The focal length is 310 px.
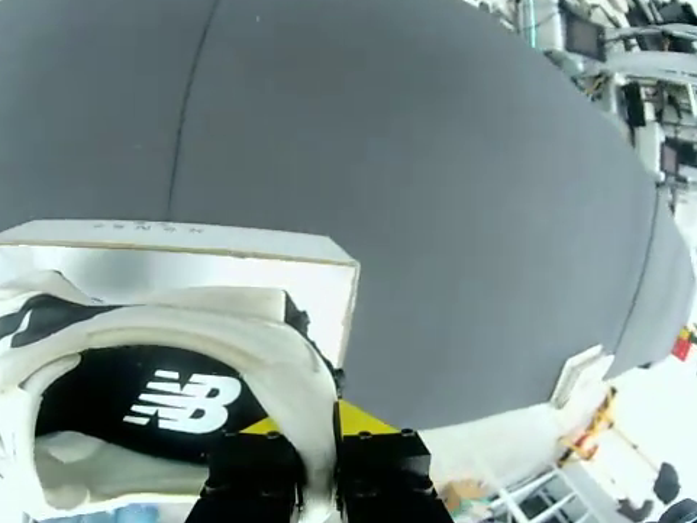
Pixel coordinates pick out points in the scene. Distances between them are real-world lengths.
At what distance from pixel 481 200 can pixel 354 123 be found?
196mm

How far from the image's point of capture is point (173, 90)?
0.242 m

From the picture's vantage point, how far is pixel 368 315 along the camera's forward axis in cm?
37.5

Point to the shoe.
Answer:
(147, 394)

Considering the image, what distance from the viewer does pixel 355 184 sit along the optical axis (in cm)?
32.7

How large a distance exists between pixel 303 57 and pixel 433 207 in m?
0.231

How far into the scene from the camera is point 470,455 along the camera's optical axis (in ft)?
6.358

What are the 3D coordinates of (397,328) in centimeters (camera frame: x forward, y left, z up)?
(39.4, -6.6, -8.7)

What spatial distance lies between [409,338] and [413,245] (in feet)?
0.423

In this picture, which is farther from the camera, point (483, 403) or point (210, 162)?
point (483, 403)

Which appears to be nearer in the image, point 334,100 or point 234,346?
point 234,346

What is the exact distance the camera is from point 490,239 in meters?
0.400

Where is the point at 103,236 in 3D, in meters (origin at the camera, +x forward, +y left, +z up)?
(0.190, 0.197, 0.025)

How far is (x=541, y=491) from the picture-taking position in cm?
258.7

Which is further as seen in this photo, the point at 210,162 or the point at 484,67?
the point at 484,67

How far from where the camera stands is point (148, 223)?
25.8 cm

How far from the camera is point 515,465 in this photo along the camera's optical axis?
2.333 m

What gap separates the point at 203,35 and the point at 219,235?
226mm
